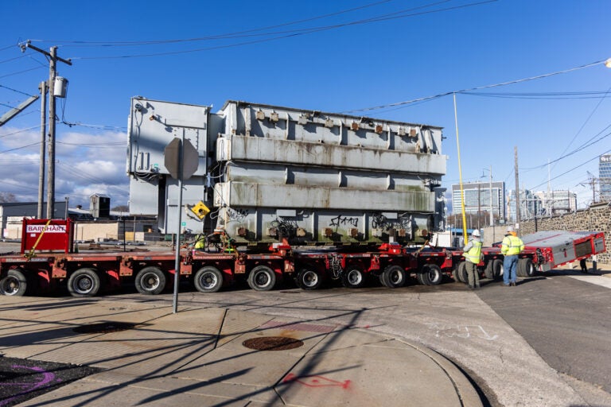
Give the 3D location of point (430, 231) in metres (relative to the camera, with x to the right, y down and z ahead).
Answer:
(4.05, 0.92, 14.36)

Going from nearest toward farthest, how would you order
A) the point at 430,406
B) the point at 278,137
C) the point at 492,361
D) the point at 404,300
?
the point at 430,406
the point at 492,361
the point at 404,300
the point at 278,137

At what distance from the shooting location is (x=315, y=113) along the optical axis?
42.1 ft

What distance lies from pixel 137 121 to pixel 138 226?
50439mm

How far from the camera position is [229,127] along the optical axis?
39.7ft

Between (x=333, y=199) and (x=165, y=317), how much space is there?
6481 millimetres

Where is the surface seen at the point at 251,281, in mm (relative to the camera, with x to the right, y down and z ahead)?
(-1456, 2125, 11977)

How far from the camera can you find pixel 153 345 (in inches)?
224

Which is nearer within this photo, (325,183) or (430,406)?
(430,406)

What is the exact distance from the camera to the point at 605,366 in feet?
17.9

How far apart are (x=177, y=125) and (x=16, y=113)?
14189 mm

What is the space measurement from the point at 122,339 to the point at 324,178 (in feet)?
25.9

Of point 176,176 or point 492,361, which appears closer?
point 492,361

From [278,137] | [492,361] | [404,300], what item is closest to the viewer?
[492,361]

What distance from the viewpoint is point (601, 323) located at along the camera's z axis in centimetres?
798

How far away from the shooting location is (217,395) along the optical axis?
4.06 metres

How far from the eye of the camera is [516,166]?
35844 millimetres

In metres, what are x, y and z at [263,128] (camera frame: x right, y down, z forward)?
(-1.17, -2.10, 12.32)

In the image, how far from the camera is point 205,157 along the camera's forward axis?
40.6 feet

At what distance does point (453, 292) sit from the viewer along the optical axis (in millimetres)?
12273

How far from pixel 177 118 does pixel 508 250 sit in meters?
10.3

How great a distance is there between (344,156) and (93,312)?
7790 mm

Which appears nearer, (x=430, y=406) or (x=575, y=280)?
(x=430, y=406)
